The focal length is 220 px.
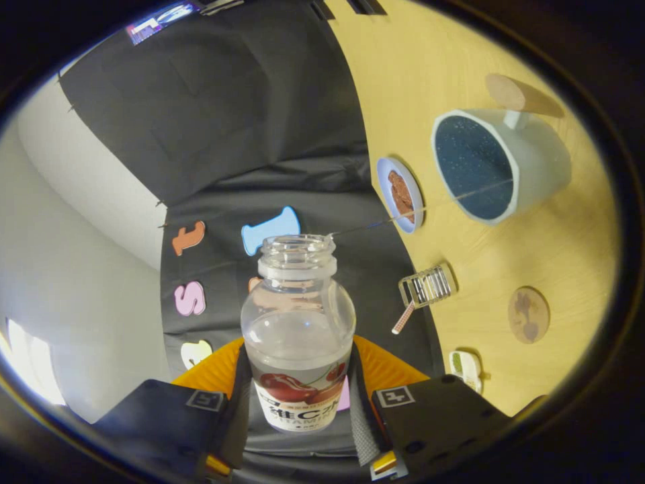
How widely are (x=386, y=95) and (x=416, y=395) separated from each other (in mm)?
558

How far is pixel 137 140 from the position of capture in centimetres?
78.3

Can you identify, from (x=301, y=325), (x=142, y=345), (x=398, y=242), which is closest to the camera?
(x=301, y=325)

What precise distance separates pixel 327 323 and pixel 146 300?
2.64 metres

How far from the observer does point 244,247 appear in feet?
3.40

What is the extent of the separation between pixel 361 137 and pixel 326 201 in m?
0.49

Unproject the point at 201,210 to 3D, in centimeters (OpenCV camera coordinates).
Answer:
(-77.3, -24.5, 125.2)

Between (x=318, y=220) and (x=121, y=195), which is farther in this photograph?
(x=121, y=195)

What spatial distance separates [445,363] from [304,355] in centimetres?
61.7

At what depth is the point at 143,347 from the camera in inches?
56.00

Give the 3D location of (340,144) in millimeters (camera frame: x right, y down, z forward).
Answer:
(108, -615, 1109)

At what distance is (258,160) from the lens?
1125 mm

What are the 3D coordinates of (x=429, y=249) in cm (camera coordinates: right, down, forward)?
(25.9, 1.7, 48.8)

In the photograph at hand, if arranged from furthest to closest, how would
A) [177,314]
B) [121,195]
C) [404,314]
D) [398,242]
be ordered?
1. [121,195]
2. [177,314]
3. [398,242]
4. [404,314]

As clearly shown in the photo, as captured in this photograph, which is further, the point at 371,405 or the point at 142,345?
the point at 142,345

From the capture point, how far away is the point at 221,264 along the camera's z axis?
3.379 feet

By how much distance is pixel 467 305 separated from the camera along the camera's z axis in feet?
1.14

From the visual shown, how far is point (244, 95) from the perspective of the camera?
76.4 cm

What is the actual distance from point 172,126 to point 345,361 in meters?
1.31

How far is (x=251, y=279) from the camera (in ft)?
3.08

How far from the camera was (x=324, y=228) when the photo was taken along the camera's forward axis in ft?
3.18

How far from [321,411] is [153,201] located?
1.83 meters
